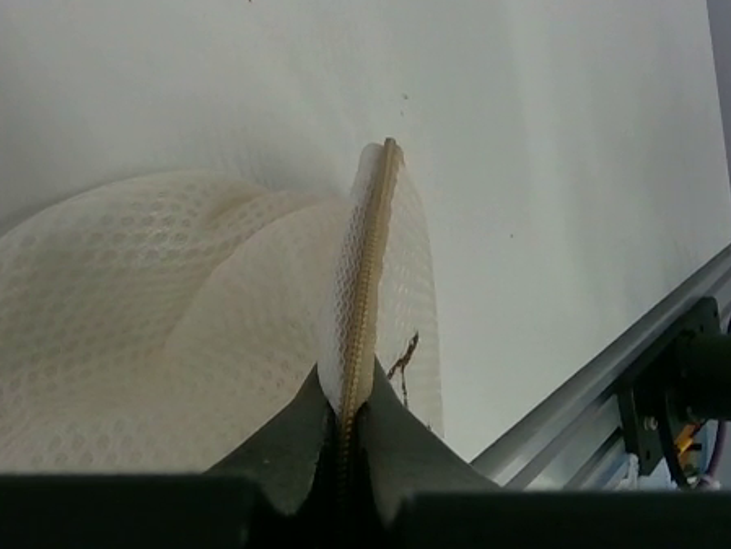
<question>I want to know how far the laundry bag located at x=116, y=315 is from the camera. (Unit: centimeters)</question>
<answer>~17.6 centimeters</answer>
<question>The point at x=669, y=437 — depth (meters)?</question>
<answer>~0.447 meters</answer>
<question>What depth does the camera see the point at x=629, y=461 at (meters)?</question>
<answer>~0.423 meters</answer>
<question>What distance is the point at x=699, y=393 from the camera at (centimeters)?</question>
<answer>~45.4 centimeters</answer>
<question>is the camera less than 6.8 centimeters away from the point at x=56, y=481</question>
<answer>Yes</answer>
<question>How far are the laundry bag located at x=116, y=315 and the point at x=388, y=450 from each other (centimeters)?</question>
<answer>~11.4 centimeters</answer>
